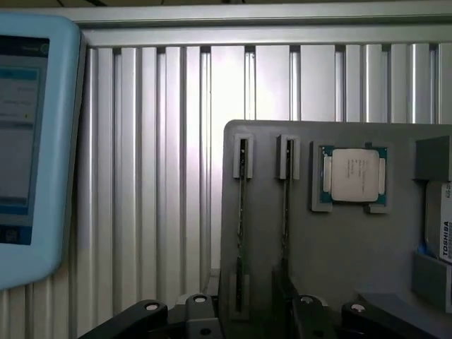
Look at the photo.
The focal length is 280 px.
The real width of the processor chip is roughly four centimetres.
From the lens, the processor chip is about twenty-two centimetres away.
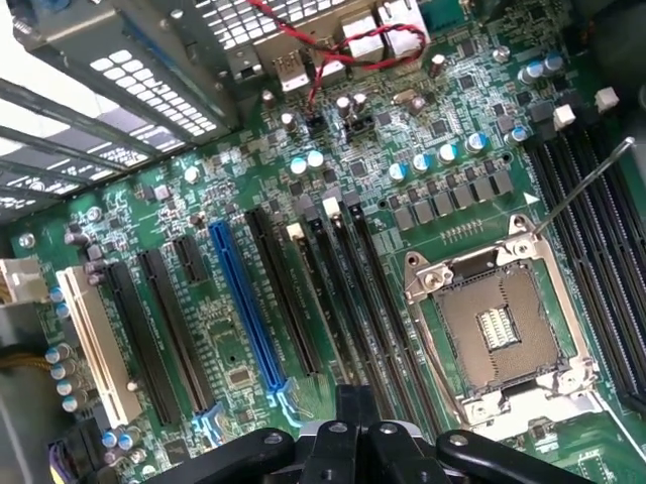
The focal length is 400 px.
From the lens, the motherboard is about twenty centimetres away.
